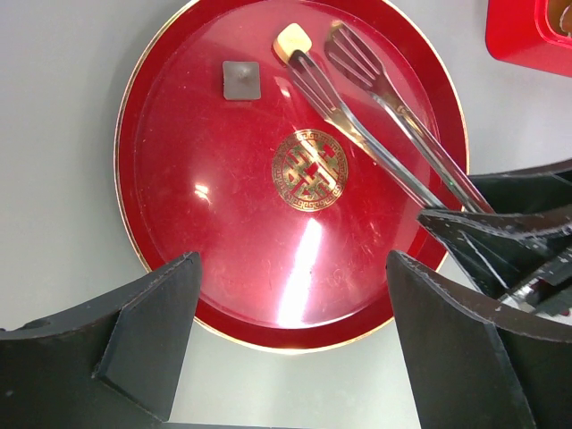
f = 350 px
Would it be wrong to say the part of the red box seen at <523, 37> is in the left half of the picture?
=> yes
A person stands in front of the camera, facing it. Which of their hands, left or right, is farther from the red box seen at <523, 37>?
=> right
